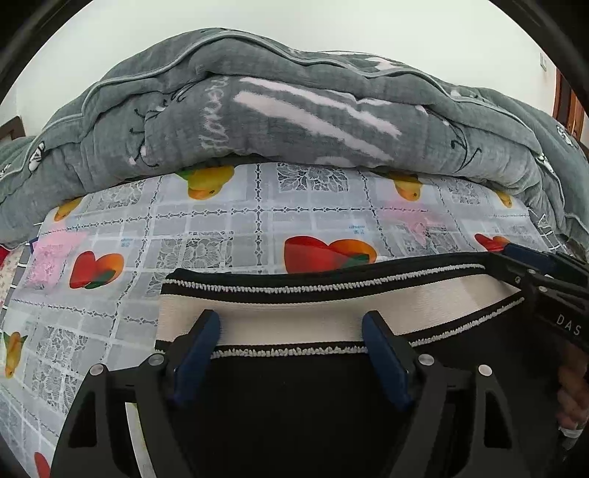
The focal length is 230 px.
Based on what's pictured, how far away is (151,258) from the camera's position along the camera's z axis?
17.9 centimetres

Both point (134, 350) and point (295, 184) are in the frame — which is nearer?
point (134, 350)

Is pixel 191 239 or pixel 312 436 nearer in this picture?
pixel 312 436

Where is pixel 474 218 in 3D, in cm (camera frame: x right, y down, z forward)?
(25.8, -5.2, 24.0)

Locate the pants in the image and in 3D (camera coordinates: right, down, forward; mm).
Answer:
(294,396), at (1, 64, 88)

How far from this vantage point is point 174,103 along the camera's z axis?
0.20 metres

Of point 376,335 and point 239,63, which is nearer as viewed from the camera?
point 376,335

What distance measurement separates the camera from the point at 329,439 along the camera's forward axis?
0.242 ft

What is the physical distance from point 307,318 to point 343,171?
0.19 m

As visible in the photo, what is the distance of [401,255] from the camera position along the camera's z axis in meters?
0.19

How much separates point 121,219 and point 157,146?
0.09m

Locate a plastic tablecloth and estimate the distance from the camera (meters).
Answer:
[221, 228], 0.202 meters

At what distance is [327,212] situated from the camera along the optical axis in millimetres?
221

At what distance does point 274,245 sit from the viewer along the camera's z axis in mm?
192

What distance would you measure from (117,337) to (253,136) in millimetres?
217

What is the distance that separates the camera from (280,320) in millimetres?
111

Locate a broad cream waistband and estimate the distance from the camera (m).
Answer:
(313, 312), 0.114 m

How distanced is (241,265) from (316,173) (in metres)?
0.14

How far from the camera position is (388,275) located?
12.7 centimetres

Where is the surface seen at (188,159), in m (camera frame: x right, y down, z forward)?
(-0.119, -0.110, 0.225)
